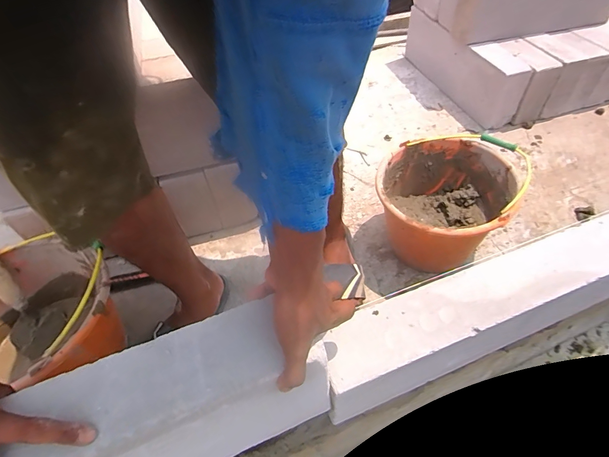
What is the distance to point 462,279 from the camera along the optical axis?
0.571 metres

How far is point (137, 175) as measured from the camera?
0.511 meters

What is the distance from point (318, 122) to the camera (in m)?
0.254

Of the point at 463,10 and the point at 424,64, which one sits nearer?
the point at 463,10

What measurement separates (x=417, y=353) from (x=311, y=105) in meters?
0.390

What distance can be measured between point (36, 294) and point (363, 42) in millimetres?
787

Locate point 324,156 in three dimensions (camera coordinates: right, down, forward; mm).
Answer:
(15, -55, 275)

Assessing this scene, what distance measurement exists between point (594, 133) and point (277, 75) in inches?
54.43

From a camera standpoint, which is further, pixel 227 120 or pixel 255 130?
pixel 227 120

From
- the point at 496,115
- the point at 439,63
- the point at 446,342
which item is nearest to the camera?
the point at 446,342

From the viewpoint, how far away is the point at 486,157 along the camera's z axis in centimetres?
80.4

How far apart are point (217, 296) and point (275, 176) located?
533mm

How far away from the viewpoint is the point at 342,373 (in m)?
0.485

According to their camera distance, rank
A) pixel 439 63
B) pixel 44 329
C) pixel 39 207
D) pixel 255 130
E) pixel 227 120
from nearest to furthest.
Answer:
pixel 255 130 → pixel 227 120 → pixel 39 207 → pixel 44 329 → pixel 439 63

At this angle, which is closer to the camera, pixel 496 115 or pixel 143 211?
pixel 143 211

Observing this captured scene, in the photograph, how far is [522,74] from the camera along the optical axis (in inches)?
42.15

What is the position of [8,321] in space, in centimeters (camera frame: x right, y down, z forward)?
(-57.4, 18.1, 72.8)

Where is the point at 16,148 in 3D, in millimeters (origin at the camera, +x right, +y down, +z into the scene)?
(-287, -80, 374)

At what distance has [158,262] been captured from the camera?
0.614 metres

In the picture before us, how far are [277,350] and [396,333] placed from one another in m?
0.208

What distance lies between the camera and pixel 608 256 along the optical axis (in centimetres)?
56.6

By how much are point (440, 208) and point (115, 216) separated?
692 millimetres

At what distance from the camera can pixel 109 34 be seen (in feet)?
1.297
